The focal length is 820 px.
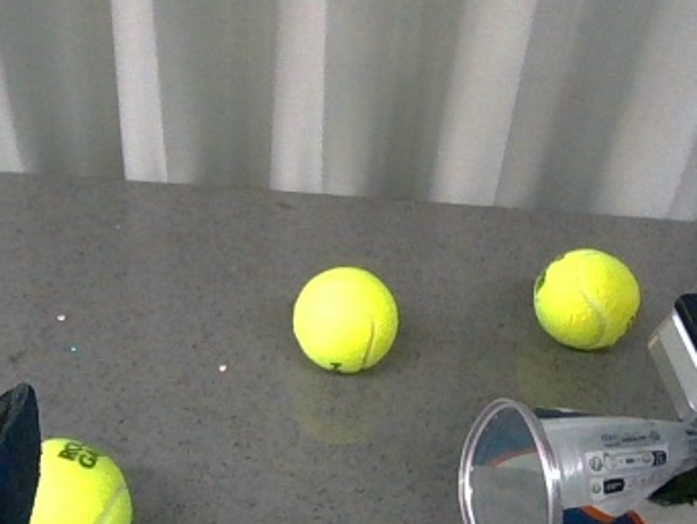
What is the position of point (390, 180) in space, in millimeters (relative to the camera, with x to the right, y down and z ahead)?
(38, -76, 764)

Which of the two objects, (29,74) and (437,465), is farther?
(29,74)

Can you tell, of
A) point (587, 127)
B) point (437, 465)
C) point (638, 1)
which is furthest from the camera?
point (587, 127)

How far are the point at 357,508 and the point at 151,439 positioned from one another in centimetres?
12.6

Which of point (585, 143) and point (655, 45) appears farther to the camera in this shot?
point (585, 143)

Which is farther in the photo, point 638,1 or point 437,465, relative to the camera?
point 638,1

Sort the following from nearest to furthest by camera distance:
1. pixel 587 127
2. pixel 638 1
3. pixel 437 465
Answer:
pixel 437 465 → pixel 638 1 → pixel 587 127

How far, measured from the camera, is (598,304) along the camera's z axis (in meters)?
0.553

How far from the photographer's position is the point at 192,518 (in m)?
0.425

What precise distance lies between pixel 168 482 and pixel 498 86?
0.428 metres

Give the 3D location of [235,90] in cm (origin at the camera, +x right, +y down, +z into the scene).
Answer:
(-10.1, -15.2, 71.8)

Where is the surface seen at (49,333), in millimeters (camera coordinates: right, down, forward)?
(-204, 49, 542)

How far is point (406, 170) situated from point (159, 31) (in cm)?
25.3

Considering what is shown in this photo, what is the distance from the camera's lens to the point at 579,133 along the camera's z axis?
739 millimetres

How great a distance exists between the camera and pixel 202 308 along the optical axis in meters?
0.584

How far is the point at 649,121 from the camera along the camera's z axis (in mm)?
714

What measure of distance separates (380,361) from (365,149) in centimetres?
24.9

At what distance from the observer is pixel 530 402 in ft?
1.743

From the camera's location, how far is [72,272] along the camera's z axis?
1.990 feet

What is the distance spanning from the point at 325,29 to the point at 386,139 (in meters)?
0.124

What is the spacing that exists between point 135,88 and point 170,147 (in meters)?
0.061

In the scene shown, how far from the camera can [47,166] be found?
0.755m

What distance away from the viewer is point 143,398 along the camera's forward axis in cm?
49.9
